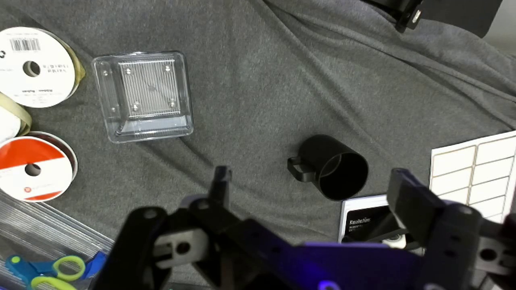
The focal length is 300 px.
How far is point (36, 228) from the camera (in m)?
0.474
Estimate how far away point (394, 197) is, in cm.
15.5
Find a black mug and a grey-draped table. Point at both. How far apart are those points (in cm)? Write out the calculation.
Black mug: at (323, 155), depth ≈ 46.6 cm
Grey-draped table: at (250, 80), depth ≈ 47.2 cm
Offset in the image plane ≈ 16.6 cm
Depth offset = 47.2 - 46.6 = 0.6 cm
Total distance = √(offset in the image plane² + depth offset²) = √(16.6² + 0.6²) = 16.6 cm
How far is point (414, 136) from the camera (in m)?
0.581
